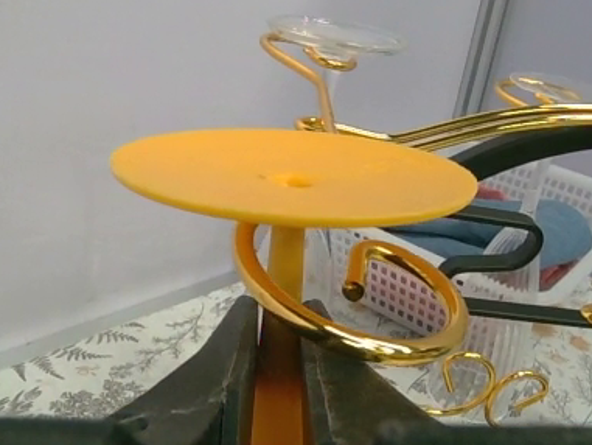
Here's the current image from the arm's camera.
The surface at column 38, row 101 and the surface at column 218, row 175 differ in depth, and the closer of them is the surface at column 218, row 175.
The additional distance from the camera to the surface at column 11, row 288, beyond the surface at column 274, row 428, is 14.2 in.
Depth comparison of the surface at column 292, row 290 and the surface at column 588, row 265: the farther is the surface at column 588, row 265.
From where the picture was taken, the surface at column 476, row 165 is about 8.3 in away.
